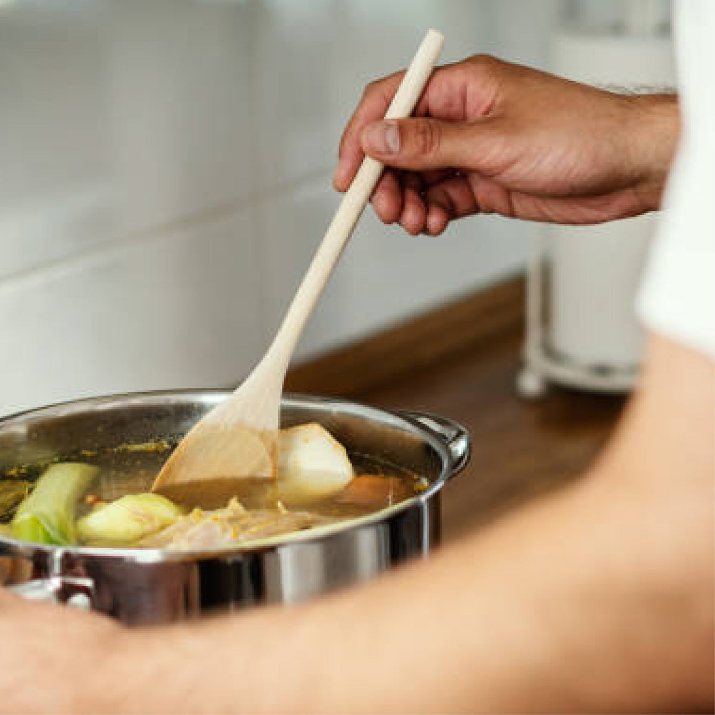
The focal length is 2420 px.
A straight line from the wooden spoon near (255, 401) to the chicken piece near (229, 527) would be 11.0 cm long.
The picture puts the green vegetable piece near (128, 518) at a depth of 114.8 cm.
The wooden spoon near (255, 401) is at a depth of 121.9 cm.
